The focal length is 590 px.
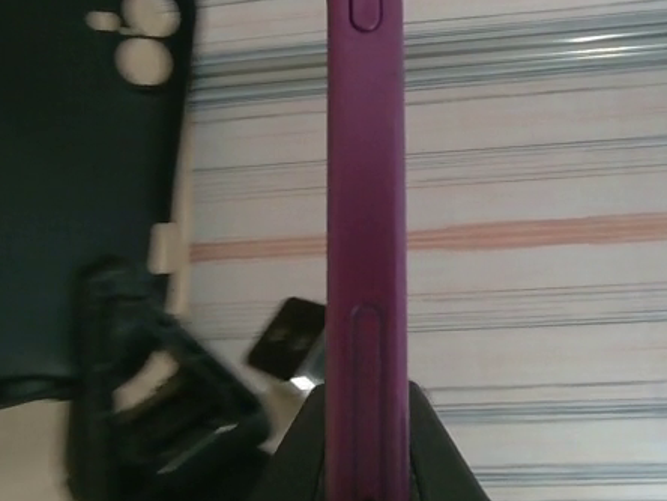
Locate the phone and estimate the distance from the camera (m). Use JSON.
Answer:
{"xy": [364, 137], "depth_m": 0.073}

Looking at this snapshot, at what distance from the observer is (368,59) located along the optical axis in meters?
0.072

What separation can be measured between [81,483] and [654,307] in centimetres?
72.4

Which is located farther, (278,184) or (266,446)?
(278,184)

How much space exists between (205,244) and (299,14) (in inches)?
13.36

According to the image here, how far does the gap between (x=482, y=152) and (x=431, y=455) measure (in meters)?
0.754

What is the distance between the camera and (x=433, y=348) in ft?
2.525

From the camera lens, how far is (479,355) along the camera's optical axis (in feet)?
2.492

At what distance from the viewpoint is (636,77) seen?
765 mm

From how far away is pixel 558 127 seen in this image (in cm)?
77.5

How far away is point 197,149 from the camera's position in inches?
33.65

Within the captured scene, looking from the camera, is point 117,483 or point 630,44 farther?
point 630,44

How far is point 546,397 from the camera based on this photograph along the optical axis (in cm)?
74.1

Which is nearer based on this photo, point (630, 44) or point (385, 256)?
point (385, 256)

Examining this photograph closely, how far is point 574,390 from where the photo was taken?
2.417ft

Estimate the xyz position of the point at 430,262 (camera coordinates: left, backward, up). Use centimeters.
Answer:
(-13.0, -78.3, -1.5)

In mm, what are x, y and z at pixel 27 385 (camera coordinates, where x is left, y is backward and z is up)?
(94, -186, -41)
